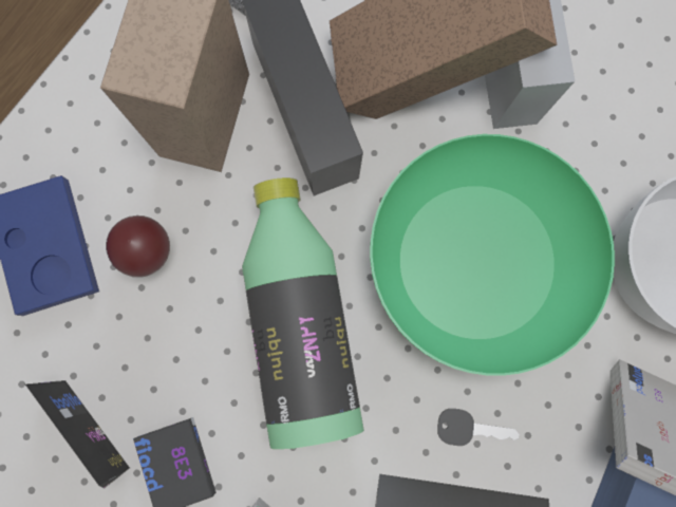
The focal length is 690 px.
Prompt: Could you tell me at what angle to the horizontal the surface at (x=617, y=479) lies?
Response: 90°

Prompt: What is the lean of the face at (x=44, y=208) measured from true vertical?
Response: 90°

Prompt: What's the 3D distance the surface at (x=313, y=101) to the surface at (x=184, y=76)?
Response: 9 centimeters

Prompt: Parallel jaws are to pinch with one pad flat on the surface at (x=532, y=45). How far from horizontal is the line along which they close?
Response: 0°

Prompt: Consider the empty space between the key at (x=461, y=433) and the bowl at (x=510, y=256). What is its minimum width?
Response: 4 centimeters

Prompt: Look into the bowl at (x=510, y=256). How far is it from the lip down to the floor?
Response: 5 centimeters

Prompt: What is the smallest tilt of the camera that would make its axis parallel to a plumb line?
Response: 8°

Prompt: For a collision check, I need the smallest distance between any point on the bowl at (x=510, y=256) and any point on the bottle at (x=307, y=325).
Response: 2 centimeters

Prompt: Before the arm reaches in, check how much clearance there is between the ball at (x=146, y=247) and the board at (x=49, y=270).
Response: 2 centimeters

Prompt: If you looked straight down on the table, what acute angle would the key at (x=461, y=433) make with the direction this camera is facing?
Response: 86°

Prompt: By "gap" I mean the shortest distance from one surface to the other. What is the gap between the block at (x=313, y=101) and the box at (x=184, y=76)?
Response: 1 centimeter

